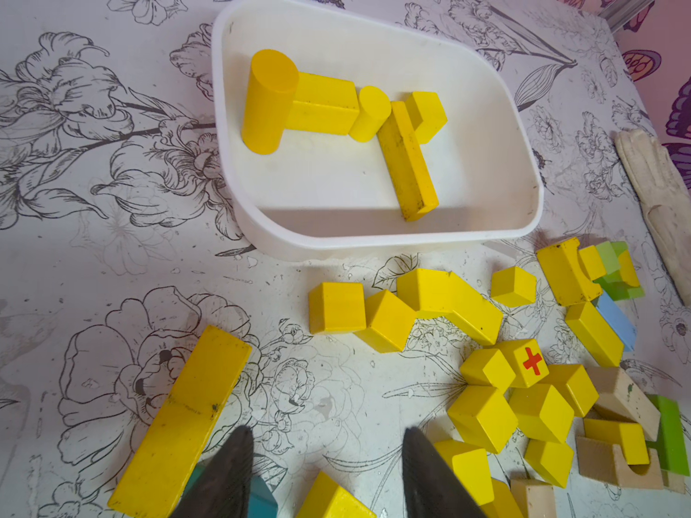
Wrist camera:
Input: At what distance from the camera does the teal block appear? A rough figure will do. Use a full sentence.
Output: The camera sees the teal block at a depth of 6 inches.
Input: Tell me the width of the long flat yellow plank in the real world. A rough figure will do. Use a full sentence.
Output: The true width of the long flat yellow plank is 1 inch.
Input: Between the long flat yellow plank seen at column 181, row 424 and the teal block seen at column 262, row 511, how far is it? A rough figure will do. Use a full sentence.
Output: The teal block and the long flat yellow plank are 2 inches apart.
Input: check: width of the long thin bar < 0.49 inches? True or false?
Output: False.
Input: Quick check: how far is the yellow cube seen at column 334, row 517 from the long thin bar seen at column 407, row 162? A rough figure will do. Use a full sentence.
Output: The long thin bar lies at a distance from the yellow cube of about 9 inches.
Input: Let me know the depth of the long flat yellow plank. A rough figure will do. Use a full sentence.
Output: The distance from the camera to the long flat yellow plank comes out to 6 inches.
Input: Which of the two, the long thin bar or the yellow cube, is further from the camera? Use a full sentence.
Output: As for the long thin bar and the yellow cube, the farther away is the long thin bar.
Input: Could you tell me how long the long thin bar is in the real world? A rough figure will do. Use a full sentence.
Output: The real-world length of the long thin bar comes to approximately 3 inches.
